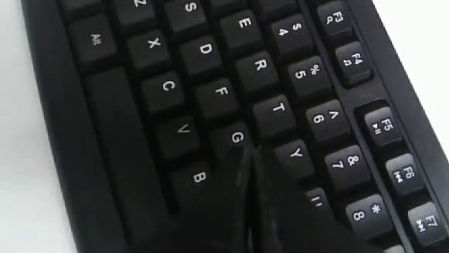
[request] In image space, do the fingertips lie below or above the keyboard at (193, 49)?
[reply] Below.
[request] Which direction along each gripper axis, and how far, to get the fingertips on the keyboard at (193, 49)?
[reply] 0.023m to the left / 0.034m up / 0.049m forward.
